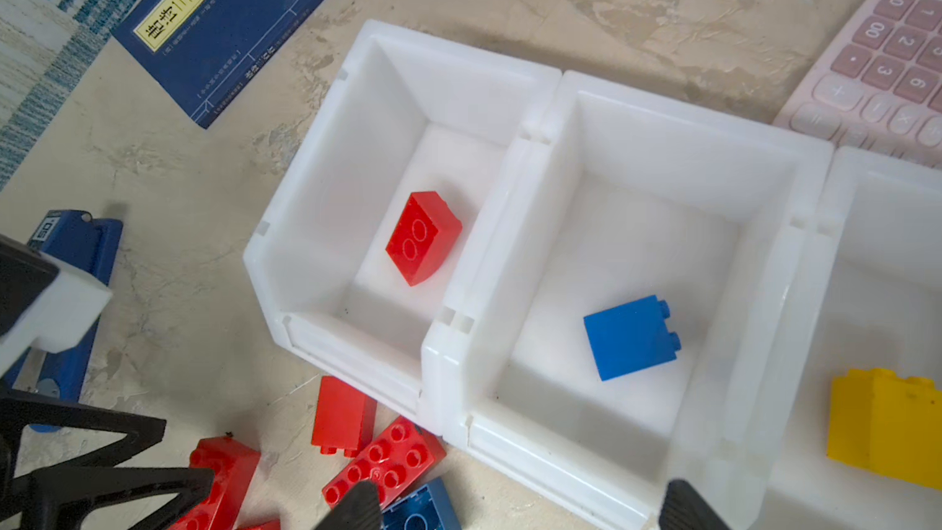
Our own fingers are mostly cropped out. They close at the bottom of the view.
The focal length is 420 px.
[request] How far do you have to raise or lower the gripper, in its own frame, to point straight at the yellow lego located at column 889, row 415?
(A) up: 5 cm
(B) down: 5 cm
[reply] B
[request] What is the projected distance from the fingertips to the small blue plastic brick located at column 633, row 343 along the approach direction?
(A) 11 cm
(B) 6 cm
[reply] A
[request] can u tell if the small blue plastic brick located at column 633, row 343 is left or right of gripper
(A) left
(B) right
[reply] B
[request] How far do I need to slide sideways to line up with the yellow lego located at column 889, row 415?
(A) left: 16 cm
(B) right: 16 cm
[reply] B
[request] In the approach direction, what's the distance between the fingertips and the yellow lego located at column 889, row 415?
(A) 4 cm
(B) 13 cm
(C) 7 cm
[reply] C
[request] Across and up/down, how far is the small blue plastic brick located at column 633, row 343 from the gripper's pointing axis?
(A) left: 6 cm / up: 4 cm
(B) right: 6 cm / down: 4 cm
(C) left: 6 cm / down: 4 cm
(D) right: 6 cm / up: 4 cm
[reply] B
